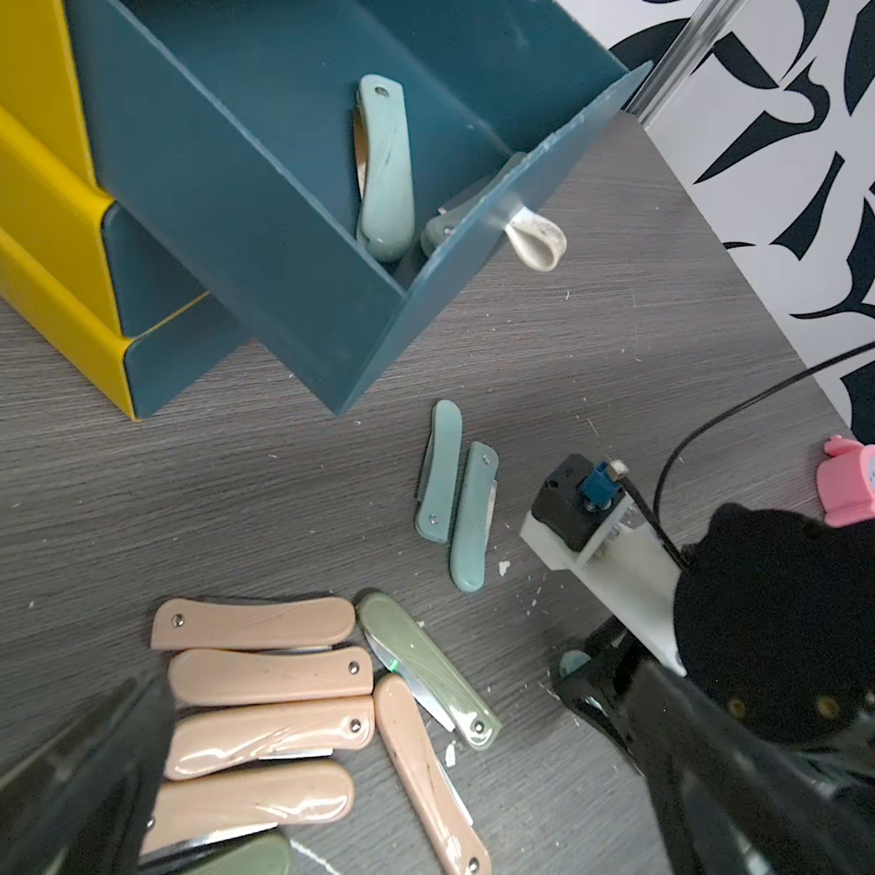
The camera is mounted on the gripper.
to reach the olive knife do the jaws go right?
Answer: Yes
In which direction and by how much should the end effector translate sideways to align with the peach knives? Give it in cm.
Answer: Left 7.0 centimetres
